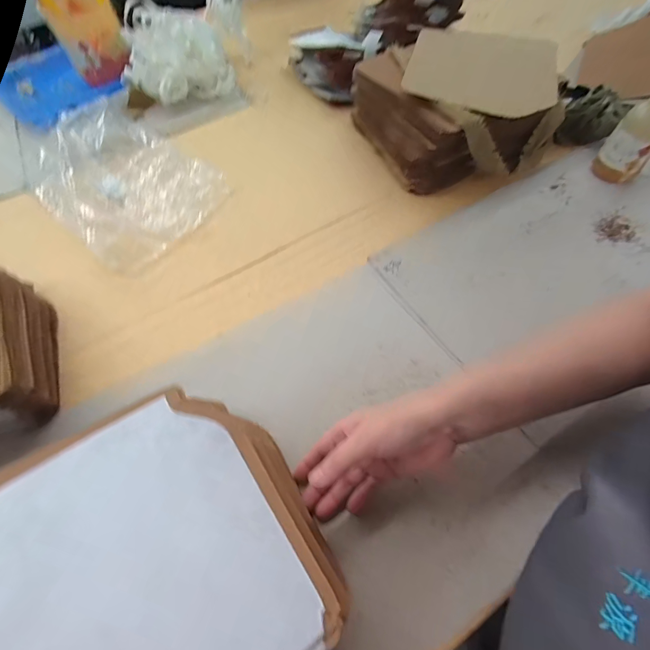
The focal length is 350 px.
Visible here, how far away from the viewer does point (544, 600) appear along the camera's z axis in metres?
0.208

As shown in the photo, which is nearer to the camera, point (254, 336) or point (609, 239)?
point (254, 336)

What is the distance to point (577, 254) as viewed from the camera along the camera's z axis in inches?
19.37

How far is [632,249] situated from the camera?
0.485 meters

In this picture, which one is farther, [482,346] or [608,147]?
[608,147]

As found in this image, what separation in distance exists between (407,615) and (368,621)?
3.3cm

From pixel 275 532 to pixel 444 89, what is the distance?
34.99 inches

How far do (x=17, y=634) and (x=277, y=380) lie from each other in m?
0.277

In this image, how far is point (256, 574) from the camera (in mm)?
241

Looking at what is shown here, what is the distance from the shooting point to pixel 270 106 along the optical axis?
65.6 centimetres

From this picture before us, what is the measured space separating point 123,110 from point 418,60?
1.834 feet

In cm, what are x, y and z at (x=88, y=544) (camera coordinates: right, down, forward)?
(-17.0, 15.8, 25.2)

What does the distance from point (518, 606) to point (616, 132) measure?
2.131 feet

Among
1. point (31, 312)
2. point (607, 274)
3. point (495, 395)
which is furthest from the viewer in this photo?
point (607, 274)

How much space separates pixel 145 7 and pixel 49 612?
858 millimetres

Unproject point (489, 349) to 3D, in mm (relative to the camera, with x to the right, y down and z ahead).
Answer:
(196, 29, 419)

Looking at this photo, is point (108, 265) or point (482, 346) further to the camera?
point (108, 265)

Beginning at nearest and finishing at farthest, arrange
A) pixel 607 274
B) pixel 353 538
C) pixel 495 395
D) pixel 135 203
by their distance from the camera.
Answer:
1. pixel 495 395
2. pixel 353 538
3. pixel 607 274
4. pixel 135 203

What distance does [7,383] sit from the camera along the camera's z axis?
1.096 ft

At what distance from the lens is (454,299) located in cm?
46.3

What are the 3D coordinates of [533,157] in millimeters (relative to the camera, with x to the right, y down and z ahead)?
(349, -279, 585)

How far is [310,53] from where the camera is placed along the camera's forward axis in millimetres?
646

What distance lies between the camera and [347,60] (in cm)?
60.9
